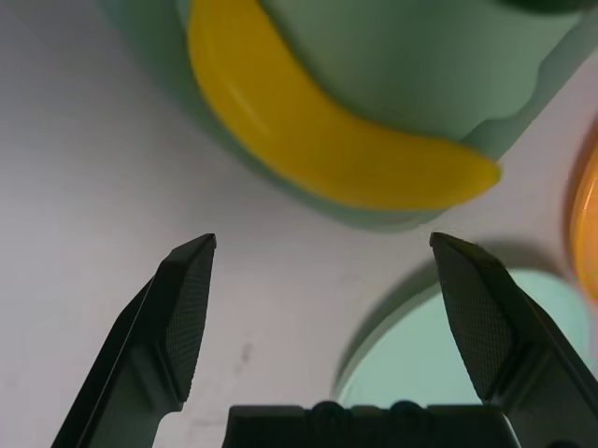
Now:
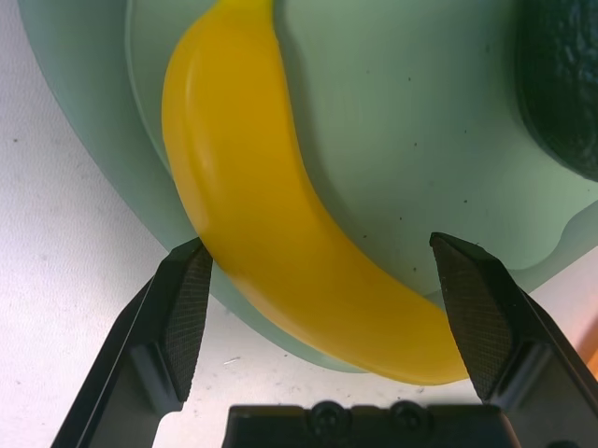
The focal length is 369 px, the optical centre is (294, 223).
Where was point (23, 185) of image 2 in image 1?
[123, 144]
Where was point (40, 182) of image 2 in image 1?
[134, 139]
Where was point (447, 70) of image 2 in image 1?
out of view
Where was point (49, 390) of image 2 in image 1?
hidden
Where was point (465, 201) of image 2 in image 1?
[445, 75]
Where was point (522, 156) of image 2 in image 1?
[481, 28]
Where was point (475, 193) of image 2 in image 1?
[451, 67]
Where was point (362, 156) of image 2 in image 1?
[360, 59]
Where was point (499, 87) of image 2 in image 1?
out of view
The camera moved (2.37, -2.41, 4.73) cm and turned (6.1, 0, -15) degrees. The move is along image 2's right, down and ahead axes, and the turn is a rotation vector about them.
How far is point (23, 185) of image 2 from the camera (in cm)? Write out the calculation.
In image 1: (123, 144)
Lens distortion: small
Corrected for the turn = (123, 144) rotated by (-6.1, 0, 15) degrees = (148, 144)
Disparity in x = 148 − 23 = 125 px
Pixels from centre = 148 − 294 = -146 px
Depth = (focal length × move right − pixels from centre × move ahead) ÷ disparity = (369 × 2.37 − (-146) × 4.73) ÷ 125 = (874.53 − (-690.58)) ÷ 125 = 1565.11 ÷ 125 = 12.5 cm
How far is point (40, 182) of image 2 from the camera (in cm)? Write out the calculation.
In image 1: (134, 139)
Lens distortion: small
Corrected for the turn = (134, 139) rotated by (-6.1, 0, 15) degrees = (159, 142)
Disparity in x = 159 − 40 = 119 px
Pixels from centre = 159 − 294 = -135 px
Depth = (focal length × move right − pixels from centre × move ahead) ÷ disparity = (369 × 2.37 − (-135) × 4.73) ÷ 119 = (874.53 − (-638.55)) ÷ 119 = 1513.08 ÷ 119 = 12.7 cm
